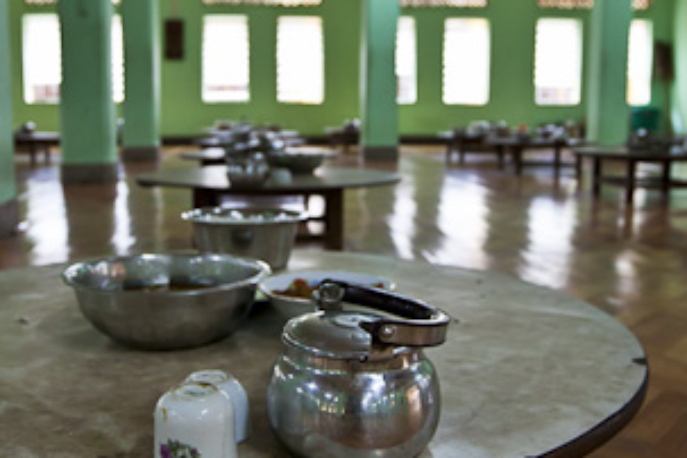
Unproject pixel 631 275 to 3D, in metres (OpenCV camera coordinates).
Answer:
(1.25, 0.21, 4.16)

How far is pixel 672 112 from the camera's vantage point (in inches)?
693

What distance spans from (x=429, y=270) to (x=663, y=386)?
3.20 feet

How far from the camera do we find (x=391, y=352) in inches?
36.7

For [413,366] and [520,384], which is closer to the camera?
[413,366]

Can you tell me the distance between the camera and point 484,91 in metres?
17.5

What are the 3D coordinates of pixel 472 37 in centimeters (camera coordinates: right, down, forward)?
(235, -357, 1743)

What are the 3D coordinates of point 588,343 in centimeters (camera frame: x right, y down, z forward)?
(37, 18, 142)

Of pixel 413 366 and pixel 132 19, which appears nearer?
pixel 413 366

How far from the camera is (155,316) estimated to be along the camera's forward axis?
1229 mm

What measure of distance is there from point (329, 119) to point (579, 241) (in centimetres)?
1212

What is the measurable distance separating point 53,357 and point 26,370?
2.6 inches

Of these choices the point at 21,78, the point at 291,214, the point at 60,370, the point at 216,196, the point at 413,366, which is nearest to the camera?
the point at 413,366

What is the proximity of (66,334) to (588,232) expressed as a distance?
4579mm

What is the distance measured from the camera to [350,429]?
0.90 metres

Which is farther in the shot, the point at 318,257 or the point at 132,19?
the point at 132,19

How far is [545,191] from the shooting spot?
26.8 ft

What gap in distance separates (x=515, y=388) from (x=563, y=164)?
35.8 feet

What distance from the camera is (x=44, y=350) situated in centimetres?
129

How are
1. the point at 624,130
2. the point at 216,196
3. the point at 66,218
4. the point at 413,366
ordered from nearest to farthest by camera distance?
the point at 413,366 < the point at 216,196 < the point at 66,218 < the point at 624,130

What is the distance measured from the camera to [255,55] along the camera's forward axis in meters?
16.6

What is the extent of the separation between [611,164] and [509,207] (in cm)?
571

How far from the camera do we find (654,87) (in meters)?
17.8
